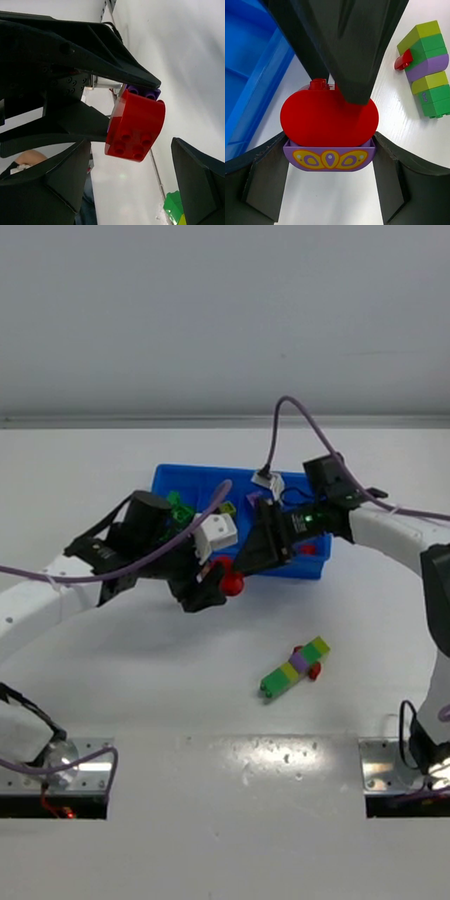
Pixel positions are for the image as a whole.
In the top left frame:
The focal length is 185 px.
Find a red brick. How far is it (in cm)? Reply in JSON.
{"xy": [135, 127], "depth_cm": 13.6}
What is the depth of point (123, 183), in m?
0.548
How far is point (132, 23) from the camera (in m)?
0.489
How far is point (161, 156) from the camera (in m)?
0.382
